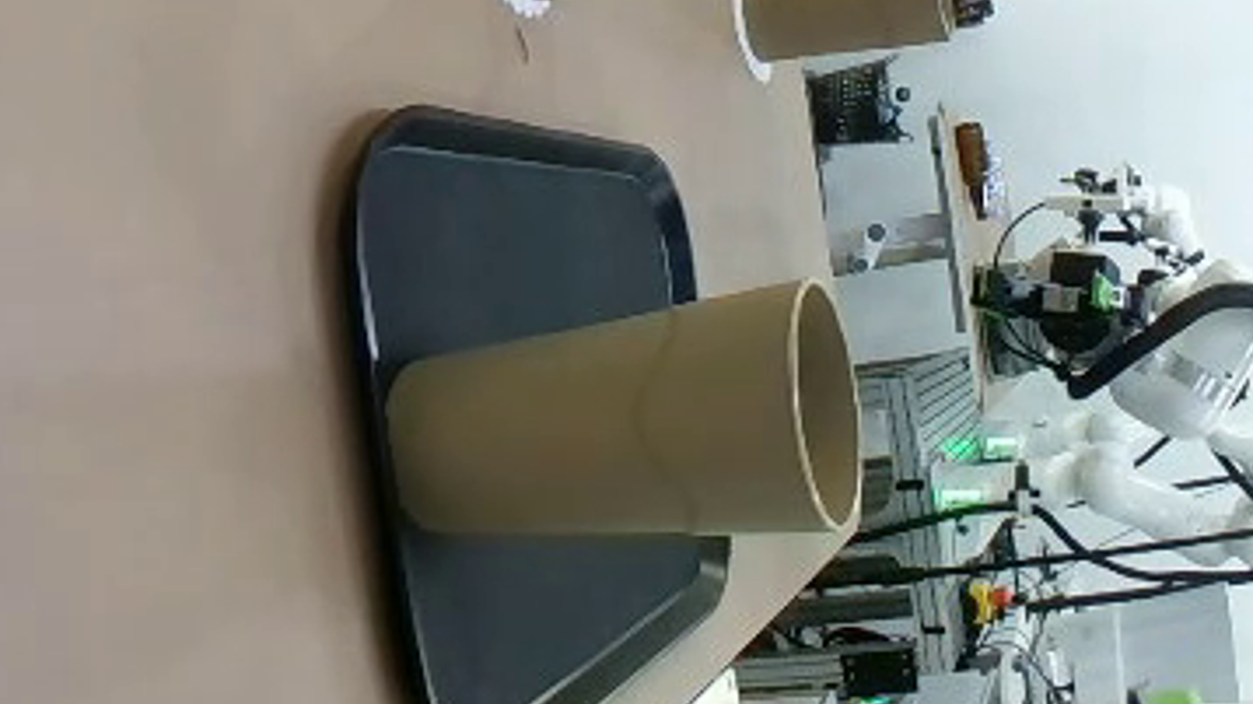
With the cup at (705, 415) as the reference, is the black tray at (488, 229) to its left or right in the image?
left
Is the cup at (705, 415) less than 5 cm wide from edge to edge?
no
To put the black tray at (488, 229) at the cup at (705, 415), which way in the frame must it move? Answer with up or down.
down
